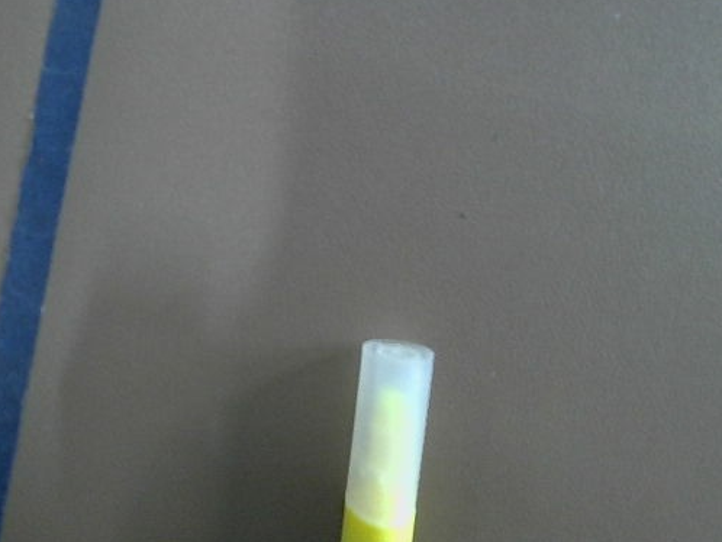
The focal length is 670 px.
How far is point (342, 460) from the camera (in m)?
0.155
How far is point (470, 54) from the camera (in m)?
0.150
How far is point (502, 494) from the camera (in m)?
0.156
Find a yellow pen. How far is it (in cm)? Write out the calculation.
Position in the image: (395, 380)
Endpoints: (353, 442), (420, 449)
Size in pixels = sqrt((420 - 353)**2 + (449 - 442)**2) = 67 px
True size ~ 1.5 cm
Depth = focal length * true size / size in pixels = 670 * 1.5 / 67 = 15.0 cm
